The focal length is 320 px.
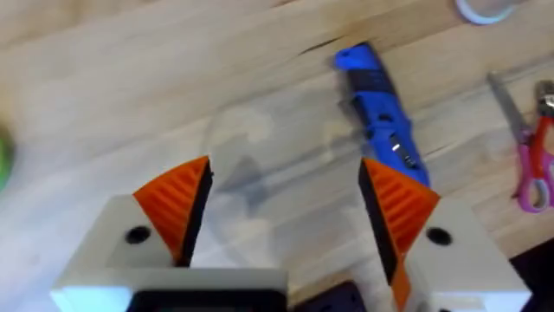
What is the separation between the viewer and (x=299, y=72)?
0.38 m

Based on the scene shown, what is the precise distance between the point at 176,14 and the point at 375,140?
0.27 m

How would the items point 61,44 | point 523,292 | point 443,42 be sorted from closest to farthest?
point 523,292 < point 61,44 < point 443,42

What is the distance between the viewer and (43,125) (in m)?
0.34

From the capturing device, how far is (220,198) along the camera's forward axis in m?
0.37

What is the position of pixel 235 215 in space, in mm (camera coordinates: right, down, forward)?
(-53, 75, 371)

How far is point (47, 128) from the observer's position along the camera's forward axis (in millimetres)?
339

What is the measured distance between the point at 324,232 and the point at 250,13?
27.5cm

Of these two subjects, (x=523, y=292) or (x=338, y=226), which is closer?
(x=523, y=292)

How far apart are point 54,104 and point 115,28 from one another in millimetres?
106

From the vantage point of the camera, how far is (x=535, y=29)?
0.42 meters

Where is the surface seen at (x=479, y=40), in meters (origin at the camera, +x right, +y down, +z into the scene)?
(0.260, -0.145, 0.412)

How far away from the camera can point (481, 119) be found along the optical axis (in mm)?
415

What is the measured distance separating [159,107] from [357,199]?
0.26 meters

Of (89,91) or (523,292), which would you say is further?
(89,91)

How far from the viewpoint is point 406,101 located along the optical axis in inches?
15.73

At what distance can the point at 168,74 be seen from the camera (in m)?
0.36

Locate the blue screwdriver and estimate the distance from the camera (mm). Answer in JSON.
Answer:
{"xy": [381, 122], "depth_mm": 356}
